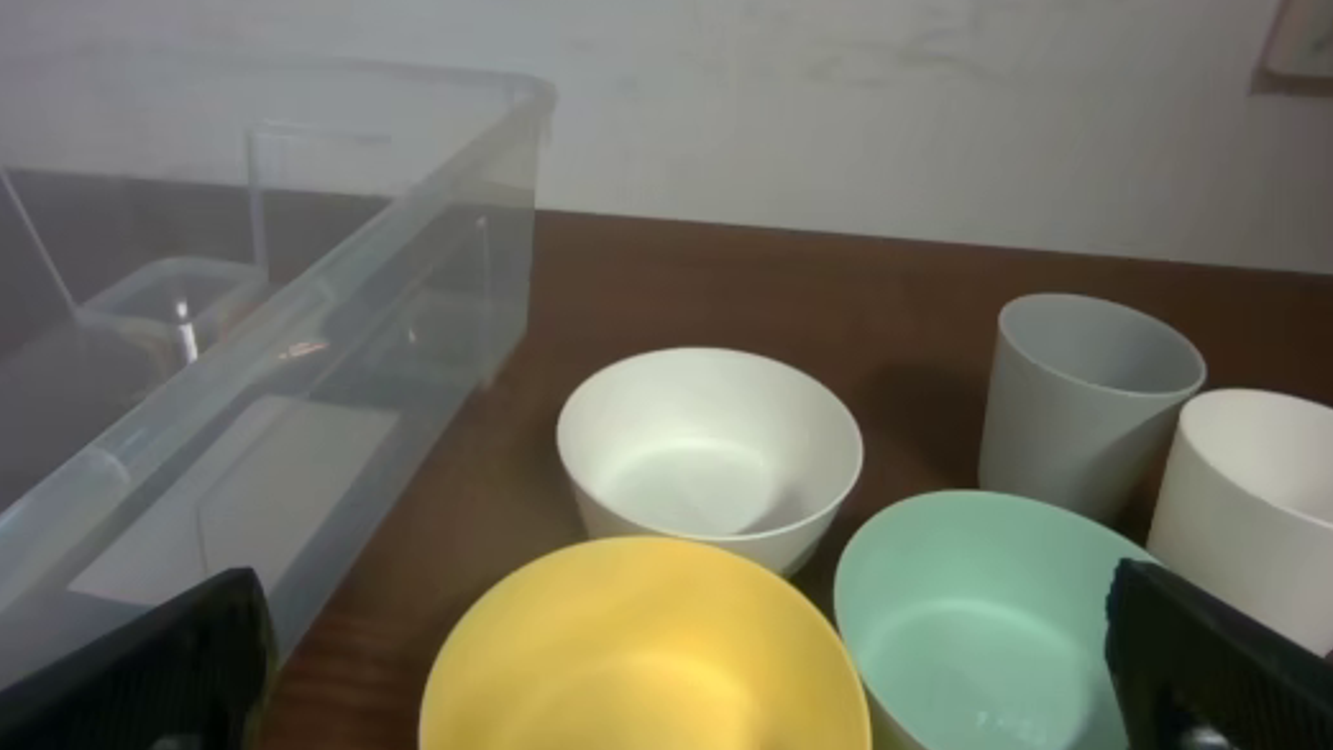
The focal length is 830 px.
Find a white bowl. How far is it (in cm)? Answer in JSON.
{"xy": [709, 441], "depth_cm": 38.0}
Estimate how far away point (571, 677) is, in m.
0.271
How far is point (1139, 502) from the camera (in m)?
0.337
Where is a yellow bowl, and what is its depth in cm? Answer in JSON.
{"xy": [640, 659], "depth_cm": 27.9}
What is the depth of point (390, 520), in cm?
33.9
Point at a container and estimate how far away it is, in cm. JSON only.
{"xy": [198, 239], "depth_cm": 49.1}
